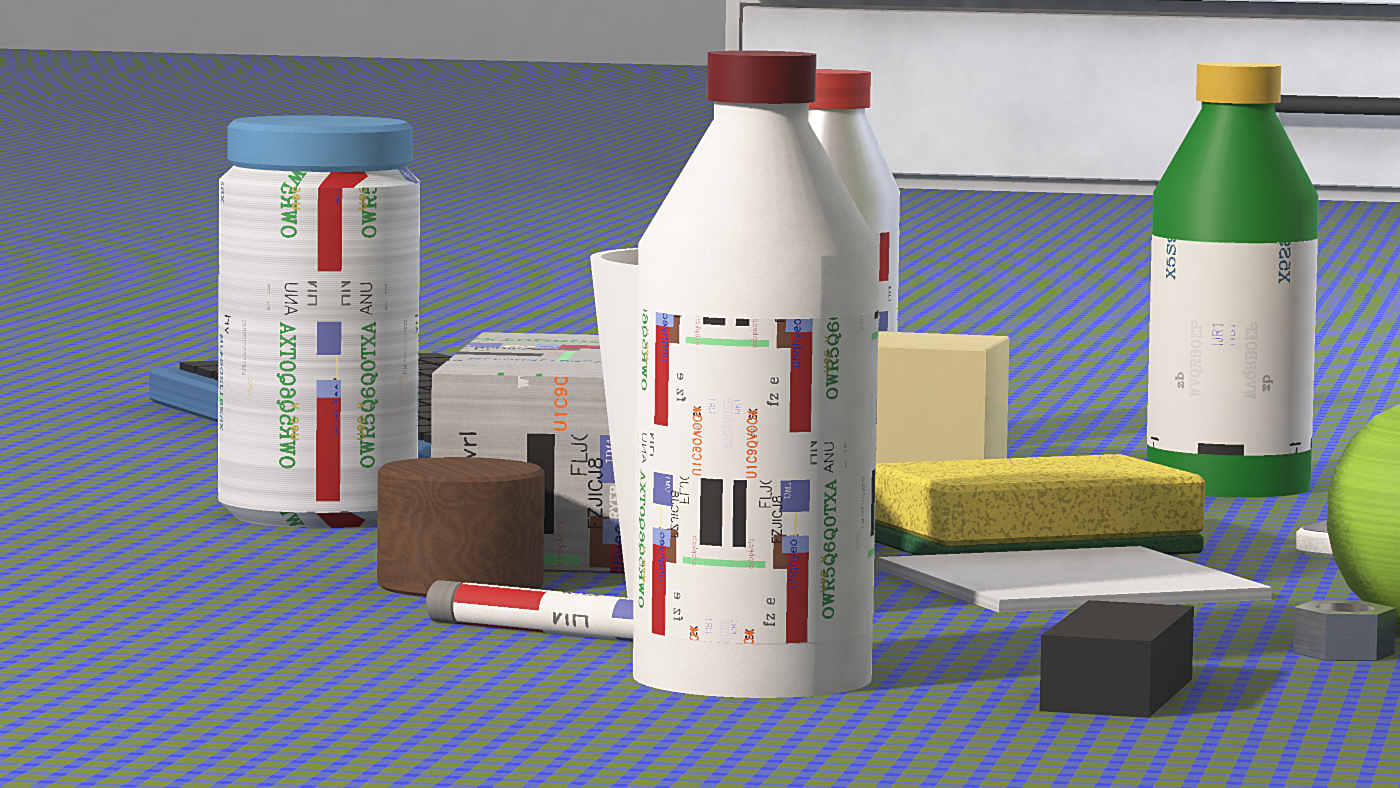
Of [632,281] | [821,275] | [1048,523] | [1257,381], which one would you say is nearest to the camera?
[821,275]

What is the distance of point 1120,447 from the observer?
2018 millimetres

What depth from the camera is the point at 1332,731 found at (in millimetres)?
1410

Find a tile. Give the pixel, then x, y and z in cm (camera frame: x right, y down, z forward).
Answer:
[1072,578], at (11.6, 5.7, 165.1)

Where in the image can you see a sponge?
(1038, 505)

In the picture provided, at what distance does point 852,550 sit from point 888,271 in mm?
505

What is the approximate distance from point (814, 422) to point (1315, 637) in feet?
0.59

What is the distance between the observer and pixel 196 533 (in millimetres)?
1750

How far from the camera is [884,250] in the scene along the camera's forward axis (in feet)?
6.40

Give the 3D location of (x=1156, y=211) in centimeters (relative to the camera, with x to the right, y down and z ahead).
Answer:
(16.2, -6.5, 189.0)

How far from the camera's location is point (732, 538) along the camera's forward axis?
1.44 meters

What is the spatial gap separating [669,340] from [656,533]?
54mm

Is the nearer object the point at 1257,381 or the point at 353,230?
the point at 353,230

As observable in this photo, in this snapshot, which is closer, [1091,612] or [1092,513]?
[1091,612]

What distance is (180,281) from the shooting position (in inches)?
103.66

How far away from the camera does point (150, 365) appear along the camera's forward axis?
88.66 inches

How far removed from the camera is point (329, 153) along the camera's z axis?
1.75 meters

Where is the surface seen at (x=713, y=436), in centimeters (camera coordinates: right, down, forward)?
(0.4, 1.2, 144.2)

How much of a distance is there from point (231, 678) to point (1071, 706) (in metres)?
0.23
